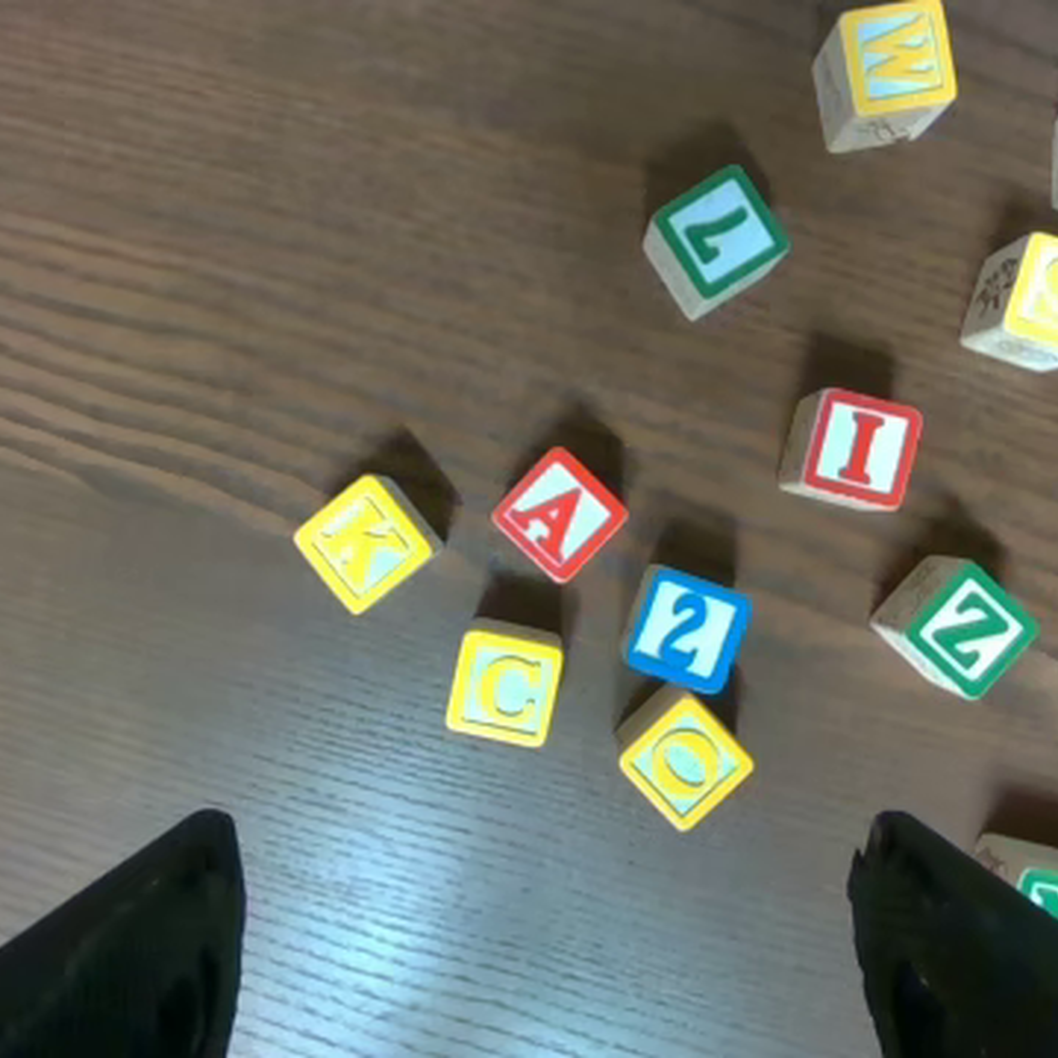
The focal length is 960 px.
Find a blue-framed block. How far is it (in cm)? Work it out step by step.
Pixel: (689, 659)
Edge pixels: (632, 612), (735, 648)
Size in the image = sqrt((735 - 632)^2 + (648 - 612)^2) = 109 px
Actual size ≈ 3.1 cm
Distance = focal length * actual size / size in the image = 960 * 3.1 / 109 = 27.3 cm
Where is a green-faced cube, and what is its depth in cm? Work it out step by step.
Pixel: (715, 245)
Edge pixels: (682, 194), (746, 290)
Size in the image = sqrt((746 - 682)^2 + (290 - 194)^2) = 115 px
Actual size ≈ 3.3 cm
Distance = focal length * actual size / size in the image = 960 * 3.3 / 115 = 27.5 cm
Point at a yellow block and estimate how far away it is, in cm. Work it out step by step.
Pixel: (368, 542)
Edge pixels: (320, 577), (413, 505)
Size in the image = sqrt((413 - 320)^2 + (577 - 505)^2) = 118 px
Actual size ≈ 3.4 cm
Distance = focal length * actual size / size in the image = 960 * 3.4 / 118 = 27.7 cm
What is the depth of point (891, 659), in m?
0.307
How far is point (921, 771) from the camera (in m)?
0.307
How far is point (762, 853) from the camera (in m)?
0.308
